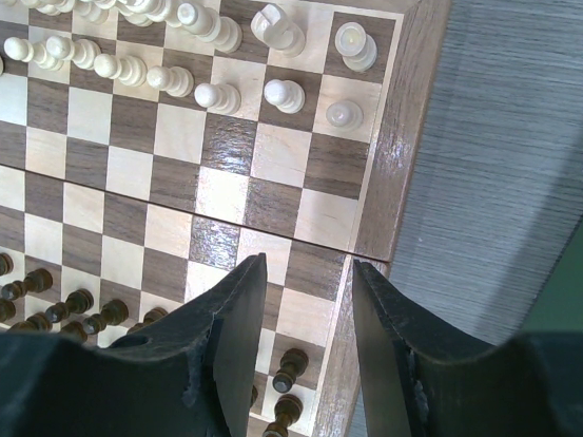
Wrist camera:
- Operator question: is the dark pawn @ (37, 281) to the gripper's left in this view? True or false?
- True
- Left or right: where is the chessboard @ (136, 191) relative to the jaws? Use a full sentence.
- Aligning the TCP with the chessboard @ (136, 191) requires a shift to the left.
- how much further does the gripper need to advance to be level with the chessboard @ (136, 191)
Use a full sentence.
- The fingertips would draw even with the chessboard @ (136, 191) after a forward move of 8.8 cm.
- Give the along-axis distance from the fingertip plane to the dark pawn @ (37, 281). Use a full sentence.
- For the fingertips to be even with the dark pawn @ (37, 281), the arm must advance 5.9 cm.
